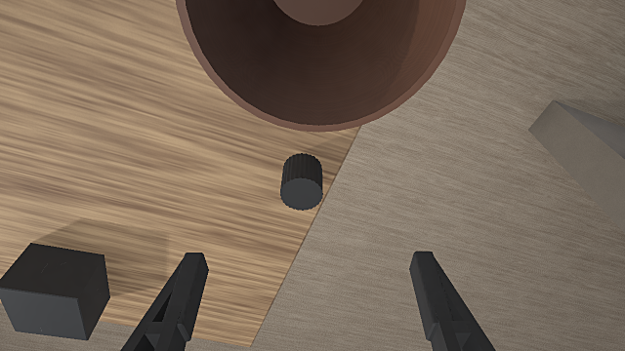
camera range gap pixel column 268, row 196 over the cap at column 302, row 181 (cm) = 4.6
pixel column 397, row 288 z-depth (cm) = 174.1
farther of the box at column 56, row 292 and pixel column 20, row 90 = box at column 56, row 292
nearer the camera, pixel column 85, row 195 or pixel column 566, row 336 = pixel column 85, row 195
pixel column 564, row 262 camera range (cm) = 161.6
